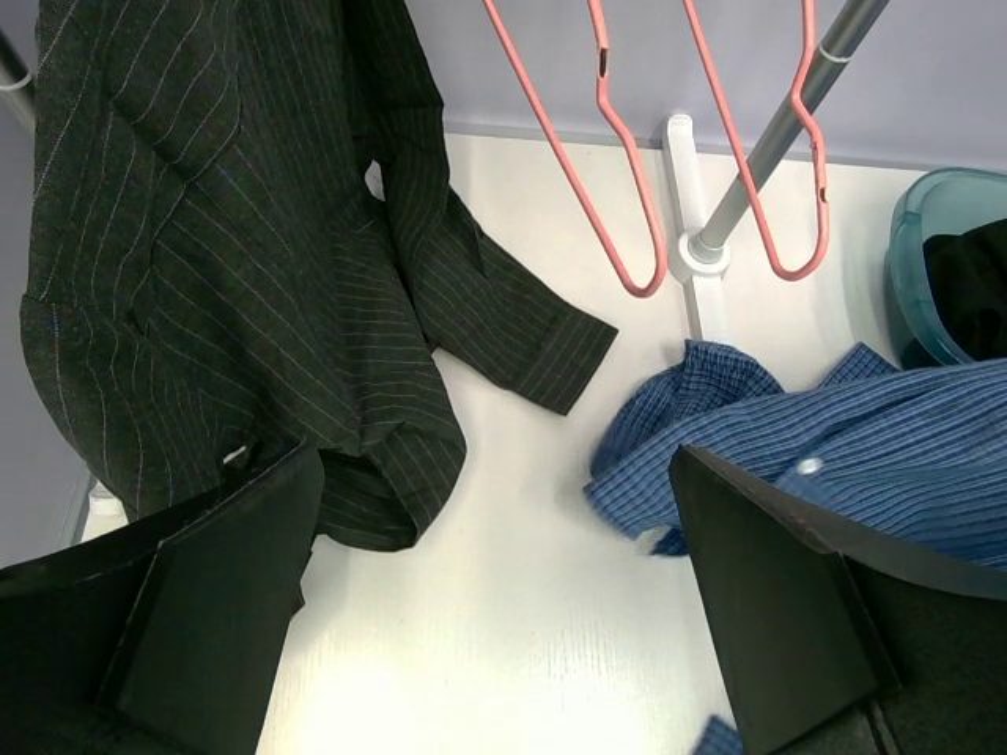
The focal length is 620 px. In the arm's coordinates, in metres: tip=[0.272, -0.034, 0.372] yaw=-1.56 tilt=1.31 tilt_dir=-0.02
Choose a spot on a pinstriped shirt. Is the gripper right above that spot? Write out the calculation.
Pinstriped shirt: pixel (205, 236)
Where the gripper would land: (454, 604)
Offset right in the picture ≈ -0.121 m
Offset up in the picture ≈ 0.121 m
Picture right, in the arm's axes = (cos(yaw), sin(yaw)) = (cos(-1.56), sin(-1.56)) = (0.011, -1.000)
Picture up, in the arm's axes = (-sin(yaw), cos(yaw)) = (1.000, 0.011)
Move = offset right × picture right + offset up × picture up = -0.121 × (0.011, -1.000) + 0.121 × (1.000, 0.011) = (0.120, 0.122) m
New position = tip + move = (0.272, -0.034) + (0.120, 0.122) = (0.392, 0.088) m
Distance to move = √(0.120² + 0.122²) = 0.171 m
Lined up (within 0.02 m)? 0.171 ≥ 0.02, so no
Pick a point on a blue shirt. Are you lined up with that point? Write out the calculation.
Blue shirt: pixel (881, 441)
Where the gripper would land: (454, 604)
Offset right in the picture ≈ 0.315 m
Offset up in the picture ≈ 0.112 m
Picture right, in the arm's axes = (cos(yaw), sin(yaw)) = (cos(-1.56), sin(-1.56)) = (0.011, -1.000)
Picture up, in the arm's axes = (-sin(yaw), cos(yaw)) = (1.000, 0.011)
Move = offset right × picture right + offset up × picture up = 0.315 × (0.011, -1.000) + 0.112 × (1.000, 0.011) = (0.115, -0.314) m
New position = tip + move = (0.272, -0.034) + (0.115, -0.314) = (0.387, -0.348) m
Distance to move = √(0.115² + (-0.314)²) = 0.334 m
Lined up (within 0.02 m)? 0.334 ≥ 0.02, so no
